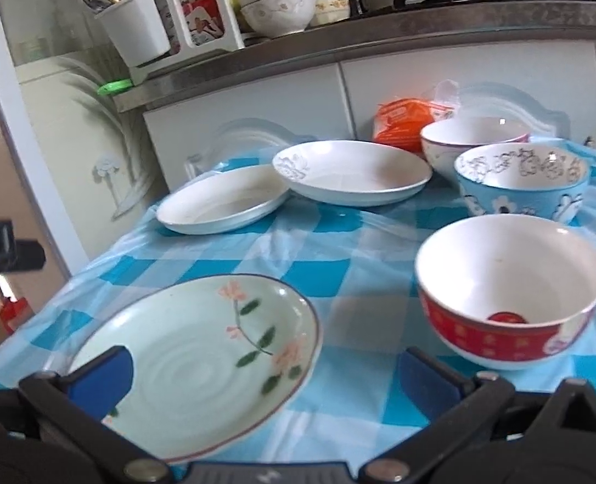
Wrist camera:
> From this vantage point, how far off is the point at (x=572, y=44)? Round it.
Approx. 43 centimetres.
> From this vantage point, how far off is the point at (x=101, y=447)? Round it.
Approx. 6 centimetres.
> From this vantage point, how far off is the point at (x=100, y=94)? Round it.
Approx. 65 centimetres.
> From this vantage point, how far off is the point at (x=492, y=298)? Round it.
Approx. 24 centimetres.
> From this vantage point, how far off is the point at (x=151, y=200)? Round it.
Approx. 85 centimetres.
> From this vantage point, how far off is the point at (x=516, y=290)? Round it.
Approx. 24 centimetres.
